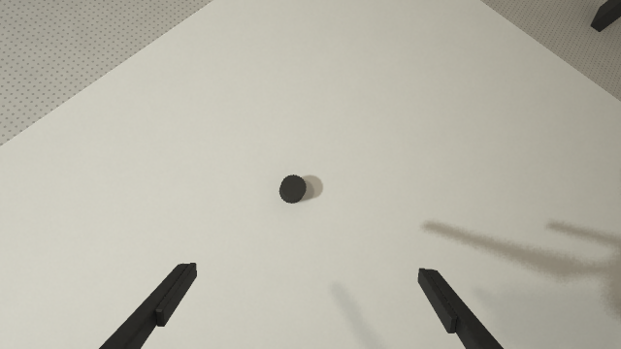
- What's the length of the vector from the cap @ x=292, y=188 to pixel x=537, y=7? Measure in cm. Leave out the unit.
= 205.8
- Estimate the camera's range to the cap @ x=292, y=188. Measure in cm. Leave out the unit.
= 26.7
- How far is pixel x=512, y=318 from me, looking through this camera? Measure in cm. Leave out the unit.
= 28.0
